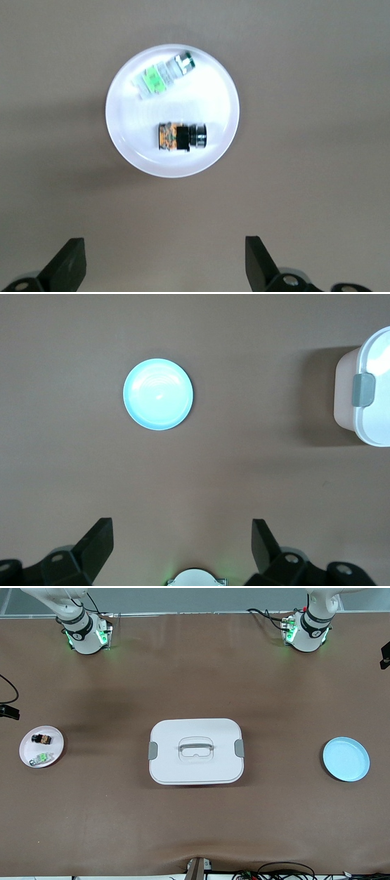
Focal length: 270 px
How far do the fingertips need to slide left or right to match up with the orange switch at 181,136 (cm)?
1.1 centimetres to the right
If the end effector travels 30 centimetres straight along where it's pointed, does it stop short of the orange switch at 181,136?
nope
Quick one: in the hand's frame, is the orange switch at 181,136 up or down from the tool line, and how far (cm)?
4.3 centimetres up
